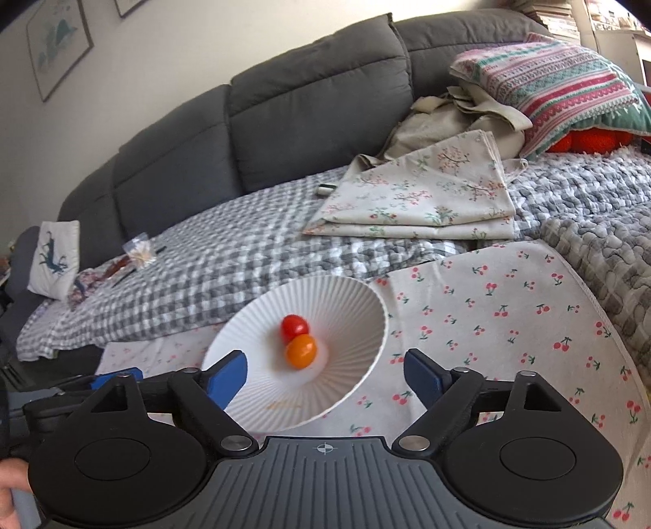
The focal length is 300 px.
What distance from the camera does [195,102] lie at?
2.965 feet

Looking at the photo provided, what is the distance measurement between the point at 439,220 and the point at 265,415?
32.0 centimetres

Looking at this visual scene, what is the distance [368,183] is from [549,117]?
36.2 centimetres

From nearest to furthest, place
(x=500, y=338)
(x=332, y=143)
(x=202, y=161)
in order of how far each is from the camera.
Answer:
(x=500, y=338) < (x=332, y=143) < (x=202, y=161)

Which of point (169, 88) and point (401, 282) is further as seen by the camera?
point (169, 88)

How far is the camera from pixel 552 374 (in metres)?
0.195

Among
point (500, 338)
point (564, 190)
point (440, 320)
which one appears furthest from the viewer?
point (564, 190)

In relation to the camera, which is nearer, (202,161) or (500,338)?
(500,338)

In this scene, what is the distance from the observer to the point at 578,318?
20.6 centimetres

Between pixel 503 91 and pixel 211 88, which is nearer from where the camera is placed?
pixel 503 91

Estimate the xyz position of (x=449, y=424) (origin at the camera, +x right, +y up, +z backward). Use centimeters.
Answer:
(2.9, -3.4, -6.2)

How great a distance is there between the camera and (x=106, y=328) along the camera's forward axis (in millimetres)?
538

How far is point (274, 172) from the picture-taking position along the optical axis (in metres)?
0.853

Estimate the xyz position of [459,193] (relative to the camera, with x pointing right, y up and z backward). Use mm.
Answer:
(202, 133, -416)

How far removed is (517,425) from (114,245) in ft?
4.622

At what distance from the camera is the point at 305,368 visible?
32.8cm

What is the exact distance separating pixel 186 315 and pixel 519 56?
0.807 metres

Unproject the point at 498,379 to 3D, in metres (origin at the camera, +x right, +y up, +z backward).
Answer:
(0.150, -0.085, -0.226)

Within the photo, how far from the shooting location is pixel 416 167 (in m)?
0.500

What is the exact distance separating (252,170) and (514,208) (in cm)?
77.3

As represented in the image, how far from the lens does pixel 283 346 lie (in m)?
0.363

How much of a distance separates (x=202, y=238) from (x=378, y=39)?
2.467 feet

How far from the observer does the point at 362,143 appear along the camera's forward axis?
2.470 feet
